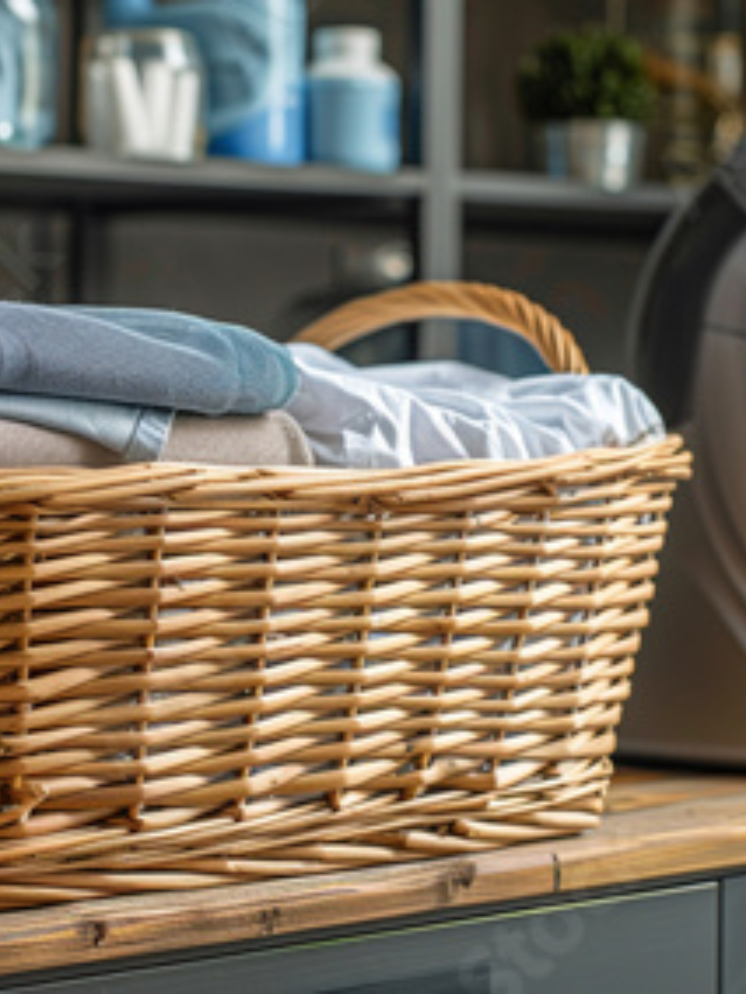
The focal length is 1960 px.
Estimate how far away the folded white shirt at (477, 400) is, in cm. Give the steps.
Endpoints: (291, 397), (662, 436)
True span ≈ 17.1 cm
Span in pixels = √((662 - 291)² + (436 - 397)²) = 373 px
Depth = focal length × true span / span in pixels = 1960 × 17.1 / 373 = 89.9 cm
